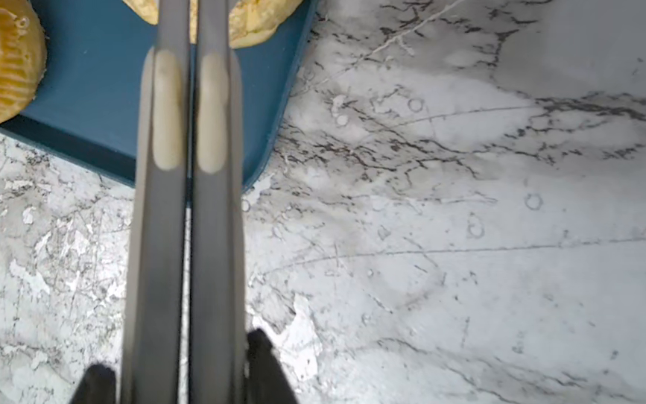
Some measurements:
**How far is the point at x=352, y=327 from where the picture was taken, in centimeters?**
Depth: 23.9cm.

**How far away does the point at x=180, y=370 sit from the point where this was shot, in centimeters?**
Close to 7.0cm.

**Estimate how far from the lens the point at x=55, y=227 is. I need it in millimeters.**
241mm or so.

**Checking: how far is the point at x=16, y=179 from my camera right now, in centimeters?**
It's 23.8cm away.

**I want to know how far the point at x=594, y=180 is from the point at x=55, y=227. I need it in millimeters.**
Roughly 234mm.

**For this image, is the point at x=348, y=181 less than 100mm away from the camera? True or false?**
false

